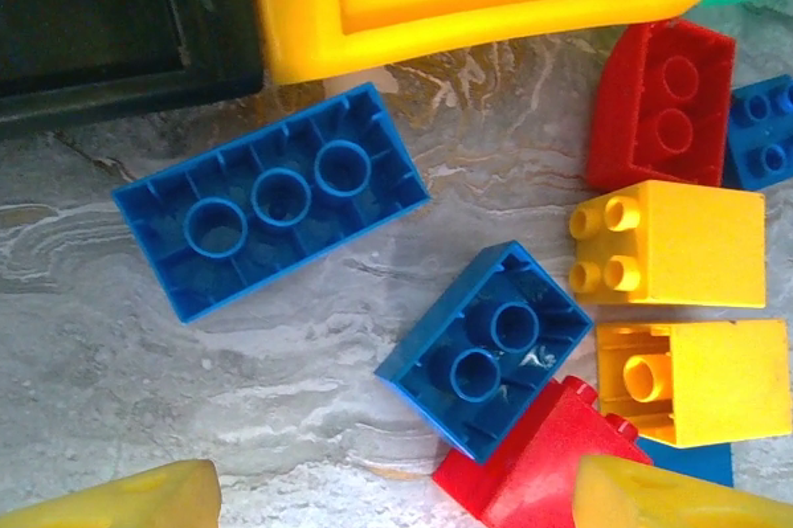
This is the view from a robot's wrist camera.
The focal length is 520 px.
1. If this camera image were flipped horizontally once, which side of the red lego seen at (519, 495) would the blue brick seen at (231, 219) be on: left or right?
right
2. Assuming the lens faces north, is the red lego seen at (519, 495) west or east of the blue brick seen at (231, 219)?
east
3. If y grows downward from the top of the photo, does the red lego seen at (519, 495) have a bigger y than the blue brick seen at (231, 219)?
yes
